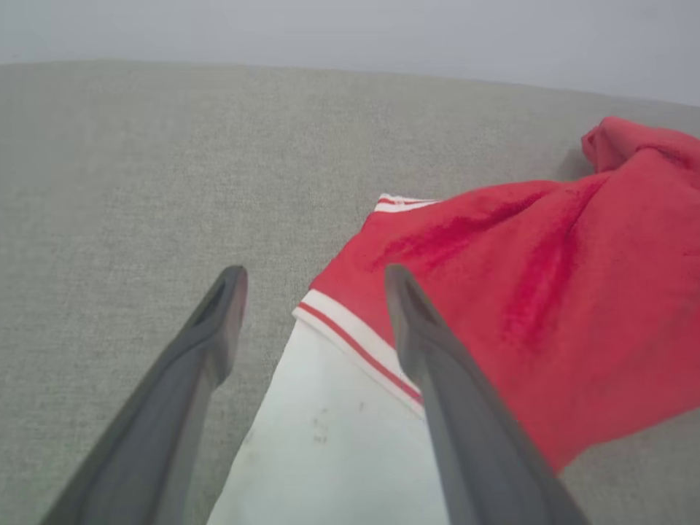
Input: Depth to point (66,457), please.
Output: 14.3 centimeters.
Input: The white sleeve @ (332,431) — depth?
Output: 16.6 centimeters.
Input: Work out how far point (655,182) is from the camera's viewpoint.
Output: 18.7 centimeters.
Input: i need the depth for point (92,378)
Output: 16.1 centimeters.
Input: Camera-to-point (483,232) range?
Output: 20.6 centimeters.
Input: Please report the distance between the lens and point (287,475).
Output: 15.5 centimeters.
